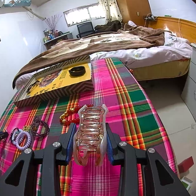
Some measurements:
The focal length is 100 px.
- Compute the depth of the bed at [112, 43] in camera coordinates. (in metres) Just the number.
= 0.870
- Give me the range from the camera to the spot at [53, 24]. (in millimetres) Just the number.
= 2027
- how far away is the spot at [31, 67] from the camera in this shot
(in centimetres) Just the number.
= 75.5
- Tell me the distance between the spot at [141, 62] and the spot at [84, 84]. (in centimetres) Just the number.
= 53.6
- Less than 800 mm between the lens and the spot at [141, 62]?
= yes
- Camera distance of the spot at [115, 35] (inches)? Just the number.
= 53.3
